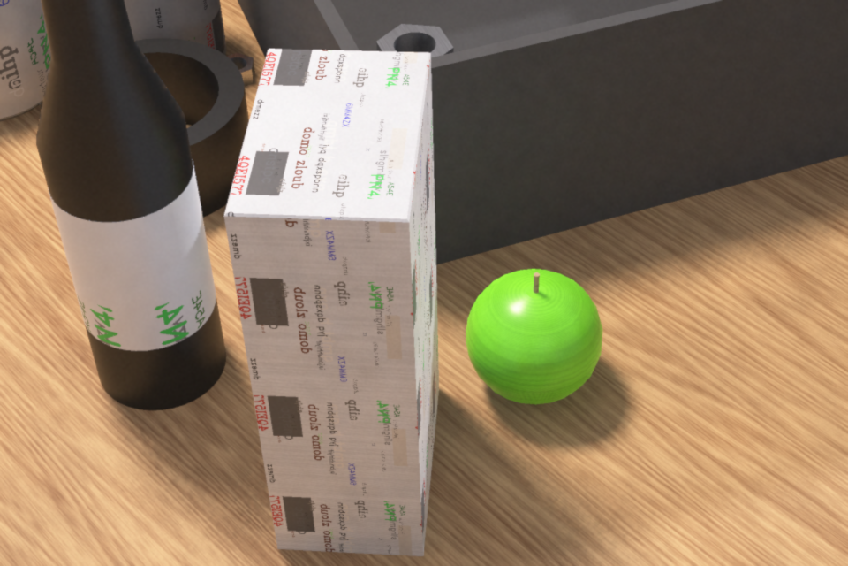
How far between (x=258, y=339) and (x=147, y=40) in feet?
1.069

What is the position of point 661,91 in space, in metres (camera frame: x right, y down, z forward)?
(0.114, -0.092, 0.697)

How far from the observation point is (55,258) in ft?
2.406

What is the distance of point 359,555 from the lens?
1.965 ft

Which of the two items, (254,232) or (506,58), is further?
(506,58)

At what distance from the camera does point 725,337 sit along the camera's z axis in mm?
683

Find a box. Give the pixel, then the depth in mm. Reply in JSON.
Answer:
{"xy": [341, 294], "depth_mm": 494}

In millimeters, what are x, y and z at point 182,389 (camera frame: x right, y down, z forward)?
(-109, 48, 654)

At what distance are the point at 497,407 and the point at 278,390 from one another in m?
0.152

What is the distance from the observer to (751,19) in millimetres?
687

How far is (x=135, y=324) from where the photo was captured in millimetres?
619

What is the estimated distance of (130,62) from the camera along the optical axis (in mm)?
552

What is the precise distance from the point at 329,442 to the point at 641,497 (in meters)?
0.148

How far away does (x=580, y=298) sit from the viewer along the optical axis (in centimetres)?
63.2

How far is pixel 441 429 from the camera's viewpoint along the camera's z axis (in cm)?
64.7

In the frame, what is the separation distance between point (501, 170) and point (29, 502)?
0.265 meters

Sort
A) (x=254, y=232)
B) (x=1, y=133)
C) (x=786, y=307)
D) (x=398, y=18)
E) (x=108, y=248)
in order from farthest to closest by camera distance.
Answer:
1. (x=398, y=18)
2. (x=1, y=133)
3. (x=786, y=307)
4. (x=108, y=248)
5. (x=254, y=232)

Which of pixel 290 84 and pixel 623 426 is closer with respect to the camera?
pixel 290 84
